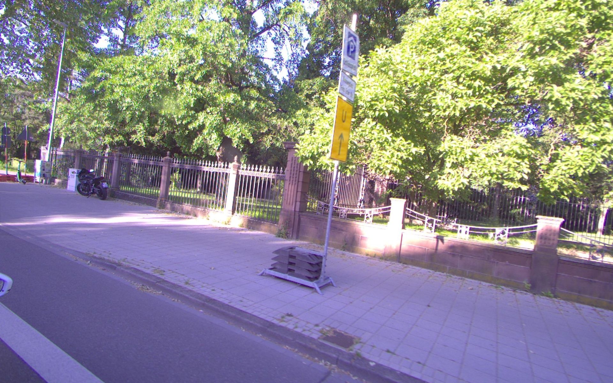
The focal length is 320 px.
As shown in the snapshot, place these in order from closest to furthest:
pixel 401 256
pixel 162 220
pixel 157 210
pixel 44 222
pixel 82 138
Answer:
pixel 401 256, pixel 44 222, pixel 162 220, pixel 157 210, pixel 82 138

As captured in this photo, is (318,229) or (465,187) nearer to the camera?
(465,187)

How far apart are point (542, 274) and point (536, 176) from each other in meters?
2.90

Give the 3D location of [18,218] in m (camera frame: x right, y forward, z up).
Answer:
(-7.71, 8.41, -0.47)

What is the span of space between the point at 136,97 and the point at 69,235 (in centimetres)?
661

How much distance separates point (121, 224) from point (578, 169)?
10789 millimetres

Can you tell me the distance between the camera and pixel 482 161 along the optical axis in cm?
631

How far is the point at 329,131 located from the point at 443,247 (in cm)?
358

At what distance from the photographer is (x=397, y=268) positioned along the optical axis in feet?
22.9

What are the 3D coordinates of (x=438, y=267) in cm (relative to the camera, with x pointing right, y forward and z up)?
(295, 714, -147)

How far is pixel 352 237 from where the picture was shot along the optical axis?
8.23 metres

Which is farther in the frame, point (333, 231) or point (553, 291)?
point (333, 231)

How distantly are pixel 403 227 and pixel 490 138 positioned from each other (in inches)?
104

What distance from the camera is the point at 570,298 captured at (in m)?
5.95

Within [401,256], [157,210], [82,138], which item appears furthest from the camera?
[82,138]

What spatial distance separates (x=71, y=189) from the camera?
50.4 feet

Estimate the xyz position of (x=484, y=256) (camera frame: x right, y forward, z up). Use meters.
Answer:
(3.75, 6.70, -1.16)

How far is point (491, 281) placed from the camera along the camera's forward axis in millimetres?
6610

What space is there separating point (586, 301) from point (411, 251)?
324cm

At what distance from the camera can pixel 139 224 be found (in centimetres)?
914

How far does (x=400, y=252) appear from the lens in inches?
298

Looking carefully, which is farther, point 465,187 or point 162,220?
point 162,220

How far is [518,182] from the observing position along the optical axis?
638 centimetres
